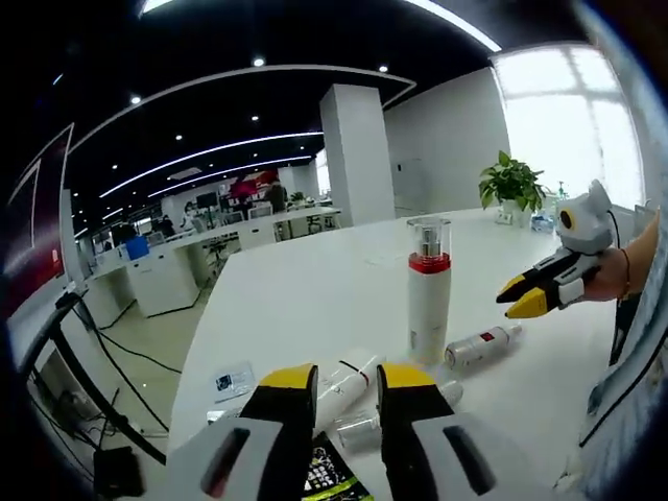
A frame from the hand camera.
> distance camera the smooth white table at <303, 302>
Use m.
Around 0.432 m
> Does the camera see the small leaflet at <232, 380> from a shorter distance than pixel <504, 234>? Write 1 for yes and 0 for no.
1
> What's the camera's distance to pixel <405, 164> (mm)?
Around 3136 mm
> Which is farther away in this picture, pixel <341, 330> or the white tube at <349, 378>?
Pixel <341, 330>
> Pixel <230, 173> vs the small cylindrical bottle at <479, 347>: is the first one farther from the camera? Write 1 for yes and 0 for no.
1
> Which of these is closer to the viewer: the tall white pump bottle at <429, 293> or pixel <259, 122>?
The tall white pump bottle at <429, 293>
